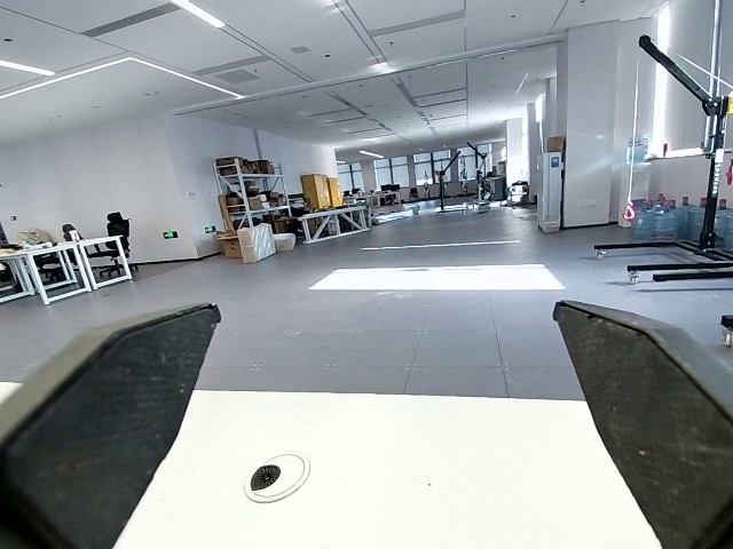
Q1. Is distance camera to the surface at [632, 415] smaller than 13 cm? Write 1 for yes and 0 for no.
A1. 1

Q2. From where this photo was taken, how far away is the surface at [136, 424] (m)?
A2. 0.07 m or so.

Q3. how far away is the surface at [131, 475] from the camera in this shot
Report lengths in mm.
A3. Approximately 63 mm.

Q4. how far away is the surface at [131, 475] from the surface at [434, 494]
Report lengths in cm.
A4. Looks like 27 cm.

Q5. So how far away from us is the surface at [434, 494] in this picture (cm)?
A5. Depth: 29 cm.

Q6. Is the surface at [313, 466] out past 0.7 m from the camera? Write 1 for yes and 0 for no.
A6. 0

